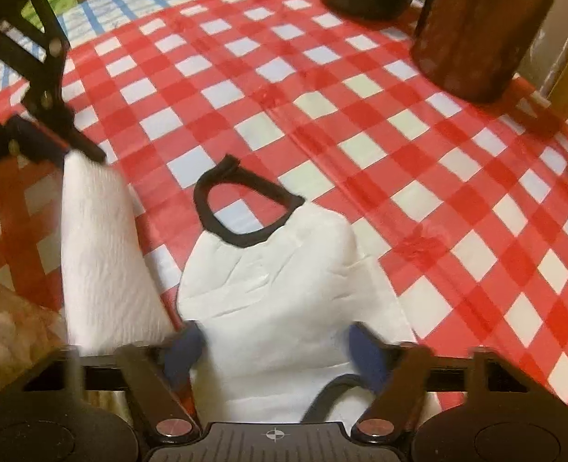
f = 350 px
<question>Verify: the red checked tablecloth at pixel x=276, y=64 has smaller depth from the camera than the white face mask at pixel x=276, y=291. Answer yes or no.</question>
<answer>No.</answer>
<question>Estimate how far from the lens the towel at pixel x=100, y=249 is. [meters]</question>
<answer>0.140 m.</answer>
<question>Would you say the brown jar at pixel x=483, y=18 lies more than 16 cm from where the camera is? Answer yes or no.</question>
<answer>Yes.</answer>
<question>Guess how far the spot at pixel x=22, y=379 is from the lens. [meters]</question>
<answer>0.065 m.</answer>
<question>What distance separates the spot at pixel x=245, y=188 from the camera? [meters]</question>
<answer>0.207 m.</answer>
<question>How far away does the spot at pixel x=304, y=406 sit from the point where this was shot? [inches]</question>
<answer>5.7 in.</answer>
